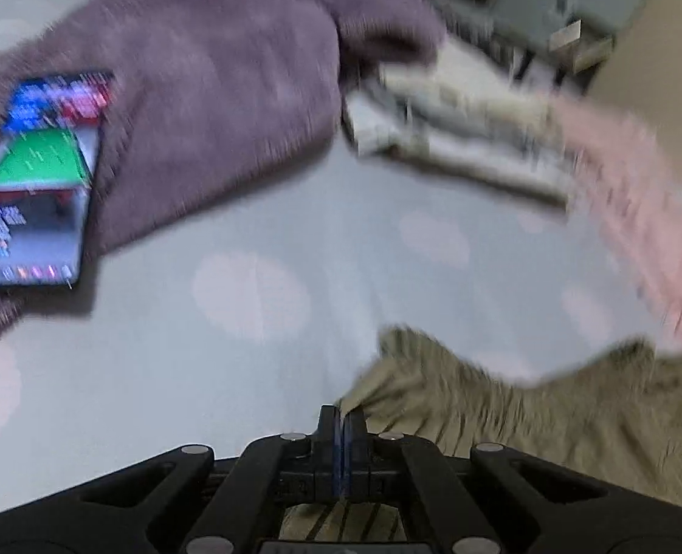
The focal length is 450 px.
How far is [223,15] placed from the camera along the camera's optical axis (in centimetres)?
32.4

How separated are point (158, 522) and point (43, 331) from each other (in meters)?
0.18

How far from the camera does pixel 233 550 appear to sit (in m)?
0.06

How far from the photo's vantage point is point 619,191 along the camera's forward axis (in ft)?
2.02

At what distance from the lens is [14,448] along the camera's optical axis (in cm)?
15.2

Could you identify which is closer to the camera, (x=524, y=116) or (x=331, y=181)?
(x=331, y=181)

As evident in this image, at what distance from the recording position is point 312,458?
9.6 cm

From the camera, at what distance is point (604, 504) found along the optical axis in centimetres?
6.1

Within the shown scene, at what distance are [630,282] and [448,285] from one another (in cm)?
34.4

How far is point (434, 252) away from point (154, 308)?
0.23 meters

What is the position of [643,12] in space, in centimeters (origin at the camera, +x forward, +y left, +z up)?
(85.6, -81.8, 74.0)

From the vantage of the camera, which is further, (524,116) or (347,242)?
(524,116)

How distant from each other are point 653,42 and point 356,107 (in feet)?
3.24

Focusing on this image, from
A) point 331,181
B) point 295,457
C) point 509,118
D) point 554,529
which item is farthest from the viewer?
point 509,118

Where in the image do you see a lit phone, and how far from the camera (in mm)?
(36, 176), 209 mm

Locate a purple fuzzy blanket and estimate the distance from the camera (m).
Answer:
(197, 104), 0.284 m

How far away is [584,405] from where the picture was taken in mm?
260

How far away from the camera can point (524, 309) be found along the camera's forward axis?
0.37 metres

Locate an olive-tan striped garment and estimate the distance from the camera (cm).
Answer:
[554, 420], 24.3 cm

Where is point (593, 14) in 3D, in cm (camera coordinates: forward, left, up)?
(115.7, -85.2, 90.9)
